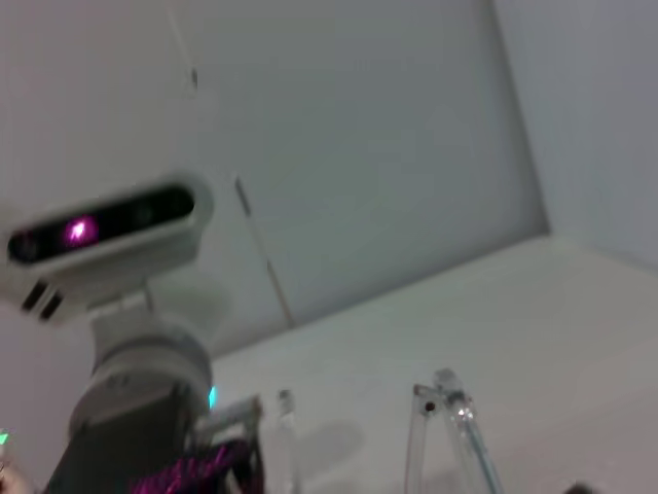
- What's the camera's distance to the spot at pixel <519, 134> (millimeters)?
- 842 millimeters
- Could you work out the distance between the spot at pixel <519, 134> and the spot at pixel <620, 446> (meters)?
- 0.511 meters
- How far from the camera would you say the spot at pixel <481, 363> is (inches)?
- 23.0 inches
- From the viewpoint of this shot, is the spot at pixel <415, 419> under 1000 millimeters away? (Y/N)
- Y
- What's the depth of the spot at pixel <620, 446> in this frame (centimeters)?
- 42.2 centimeters
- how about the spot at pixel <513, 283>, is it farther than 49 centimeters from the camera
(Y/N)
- Y
